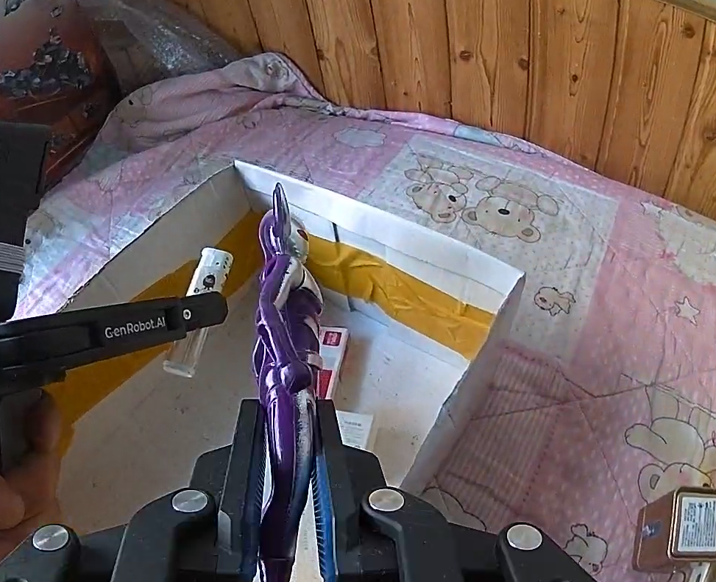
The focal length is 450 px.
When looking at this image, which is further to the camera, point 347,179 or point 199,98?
point 199,98

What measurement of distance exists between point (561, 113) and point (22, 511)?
54.8 centimetres

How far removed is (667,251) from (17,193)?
0.50m

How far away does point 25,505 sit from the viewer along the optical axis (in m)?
0.12

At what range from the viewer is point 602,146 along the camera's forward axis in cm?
43.8

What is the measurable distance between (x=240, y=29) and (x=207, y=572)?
659 millimetres

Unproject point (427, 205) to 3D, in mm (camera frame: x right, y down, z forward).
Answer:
(71, -84, 443)

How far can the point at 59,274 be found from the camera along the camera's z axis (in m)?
0.45

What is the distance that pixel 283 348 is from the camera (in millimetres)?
112

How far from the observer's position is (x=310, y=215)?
305 millimetres

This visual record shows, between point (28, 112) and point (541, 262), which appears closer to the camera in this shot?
point (541, 262)

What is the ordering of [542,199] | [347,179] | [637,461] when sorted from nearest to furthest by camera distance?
[637,461] → [542,199] → [347,179]

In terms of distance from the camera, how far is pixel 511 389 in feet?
1.03

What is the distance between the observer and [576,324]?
340 mm

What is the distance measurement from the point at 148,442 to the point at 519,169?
0.45 metres

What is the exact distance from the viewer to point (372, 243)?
0.945ft

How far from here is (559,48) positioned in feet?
1.25

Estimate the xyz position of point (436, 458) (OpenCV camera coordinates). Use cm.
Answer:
(4.4, 8.7, 22.7)

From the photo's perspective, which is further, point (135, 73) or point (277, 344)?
point (135, 73)

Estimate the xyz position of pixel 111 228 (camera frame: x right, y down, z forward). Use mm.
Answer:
(-294, -77, 484)

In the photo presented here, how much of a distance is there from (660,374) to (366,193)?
0.33m

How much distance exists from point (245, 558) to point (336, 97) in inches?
23.61

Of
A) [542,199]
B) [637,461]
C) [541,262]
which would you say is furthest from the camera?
[542,199]
